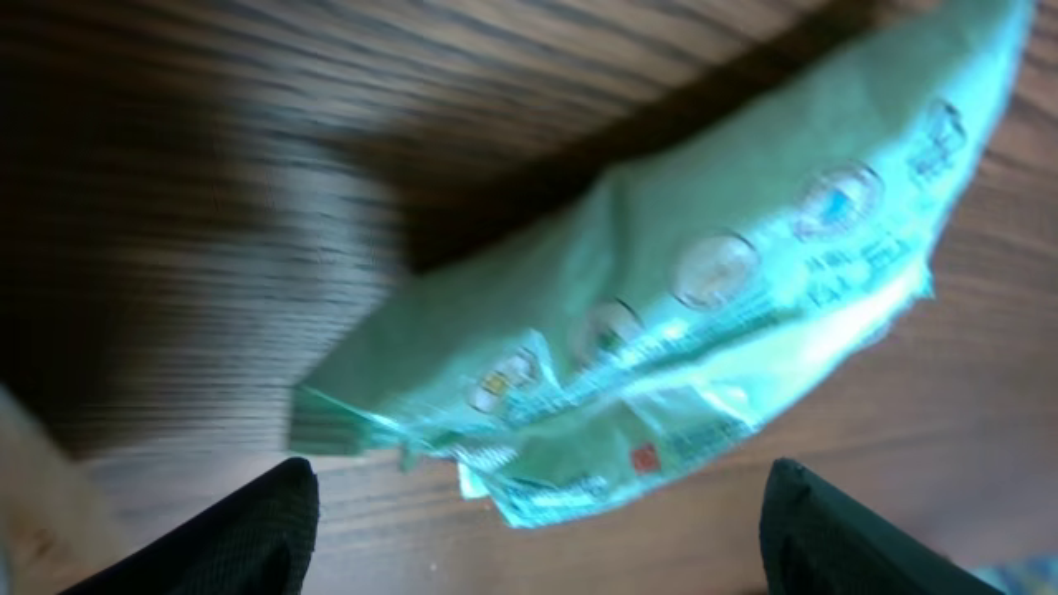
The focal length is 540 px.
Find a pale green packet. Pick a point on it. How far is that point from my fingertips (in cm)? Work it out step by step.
Where the fingertips would meet: pixel (525, 489), depth ≈ 9.5 cm
Pale green packet: pixel (574, 364), depth ≈ 8.2 cm
Forward = object depth − fingertip depth = 8.2 − 9.5 = -1.3 cm
Right of the fingertips ≈ 0.8 cm
Down from the fingertips ≈ -2.4 cm
Distance = √(forward² + right² + down²) = √((-1.3)² + 0.8² + (-2.4)²) = 2.8 cm
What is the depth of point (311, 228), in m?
0.10
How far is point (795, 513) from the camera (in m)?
0.07
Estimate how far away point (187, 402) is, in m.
0.12
